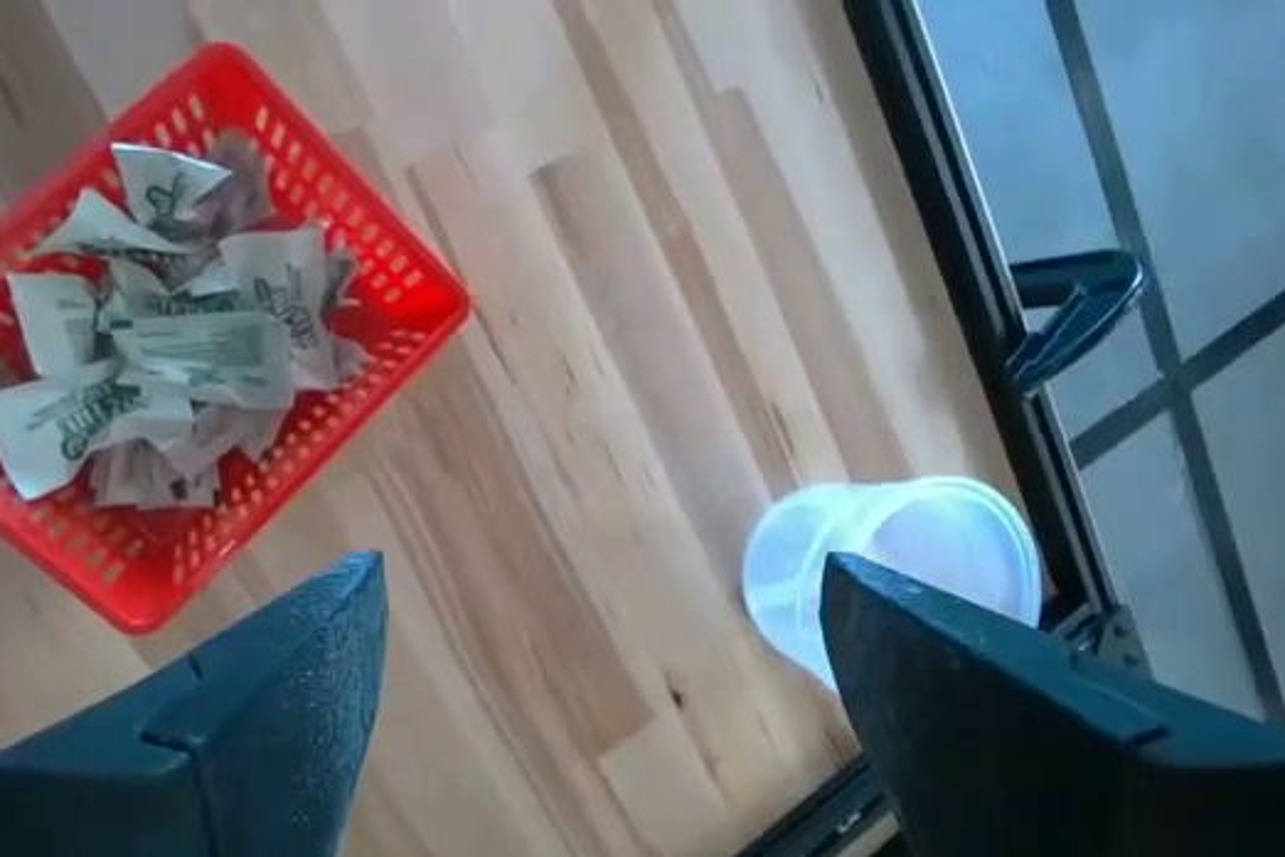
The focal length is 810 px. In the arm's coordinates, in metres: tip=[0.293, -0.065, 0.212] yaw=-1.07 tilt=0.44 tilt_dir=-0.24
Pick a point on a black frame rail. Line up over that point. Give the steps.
Black frame rail: pixel (973, 272)
Where the gripper would land: (400, 467)
Error right in the image ≈ 0.284 m
Error up in the image ≈ 0.096 m
Image right, in the arm's axes = (cos(yaw), sin(yaw)) = (cos(-1.07), sin(-1.07)) = (0.480, -0.877)
Image up, in the arm's axes = (-sin(yaw), cos(yaw)) = (0.877, 0.480)
Move = error right × image right + error up × image up = 0.284 × (0.480, -0.877) + 0.096 × (0.877, 0.480) = (0.221, -0.203) m
New position = tip + move = (0.293, -0.065) + (0.221, -0.203) = (0.514, -0.268) m
Distance to move = √(0.221² + (-0.203)²) = 0.300 m
Lined up before moving (within 0.02 m)? 0.300 ≥ 0.02, so no
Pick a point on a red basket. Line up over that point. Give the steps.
Red basket: pixel (385, 313)
Where the gripper would land: (400, 467)
Error right in the image ≈ -0.008 m
Error up in the image ≈ 0.061 m
Image right, in the arm's axes = (cos(yaw), sin(yaw)) = (cos(-1.07), sin(-1.07)) = (0.480, -0.877)
Image up, in the arm's axes = (-sin(yaw), cos(yaw)) = (0.877, 0.480)
Move = error right × image right + error up × image up = -0.008 × (0.480, -0.877) + 0.061 × (0.877, 0.480) = (0.050, 0.036) m
New position = tip + move = (0.293, -0.065) + (0.050, 0.036) = (0.343, -0.029) m
Distance to move = √(0.050² + 0.036²) = 0.062 m
Lined up before moving (within 0.02 m)? 0.062 ≥ 0.02, so no
